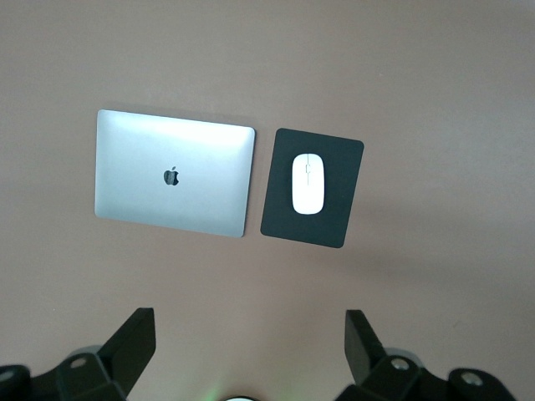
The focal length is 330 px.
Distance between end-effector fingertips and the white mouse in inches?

17.7

